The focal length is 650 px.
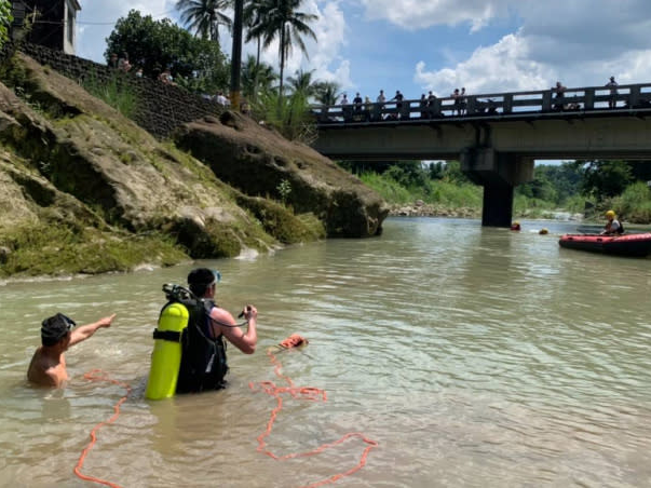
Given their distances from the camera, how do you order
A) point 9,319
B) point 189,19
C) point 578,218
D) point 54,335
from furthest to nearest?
1. point 578,218
2. point 189,19
3. point 9,319
4. point 54,335

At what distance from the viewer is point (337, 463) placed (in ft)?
12.1

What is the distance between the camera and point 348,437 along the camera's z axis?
4.08m

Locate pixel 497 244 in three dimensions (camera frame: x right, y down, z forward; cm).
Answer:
(569, 2, 2156)

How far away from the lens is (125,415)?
4.33 m

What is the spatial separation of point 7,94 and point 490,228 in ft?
83.8

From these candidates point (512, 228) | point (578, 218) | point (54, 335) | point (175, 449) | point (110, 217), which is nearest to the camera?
point (175, 449)

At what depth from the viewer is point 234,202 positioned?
660 inches

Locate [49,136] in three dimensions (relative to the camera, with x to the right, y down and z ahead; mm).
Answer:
(-5085, -1978, 12164)

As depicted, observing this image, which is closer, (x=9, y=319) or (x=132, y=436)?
(x=132, y=436)

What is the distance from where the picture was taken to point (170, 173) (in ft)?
47.3

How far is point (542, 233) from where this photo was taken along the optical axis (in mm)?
28372

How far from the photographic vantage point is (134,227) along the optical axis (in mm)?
12043

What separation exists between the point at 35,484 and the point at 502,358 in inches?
164

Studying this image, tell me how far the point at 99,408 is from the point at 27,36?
93.9ft

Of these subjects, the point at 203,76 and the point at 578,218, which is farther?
the point at 578,218

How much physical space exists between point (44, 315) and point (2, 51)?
8.84 meters

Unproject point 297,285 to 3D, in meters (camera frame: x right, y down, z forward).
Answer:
(-0.44, 0.65, 10.32)

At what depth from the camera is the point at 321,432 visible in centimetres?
418

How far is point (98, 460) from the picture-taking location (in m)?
3.62

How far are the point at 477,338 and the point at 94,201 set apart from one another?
7.92m

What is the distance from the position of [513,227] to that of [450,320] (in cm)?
2456
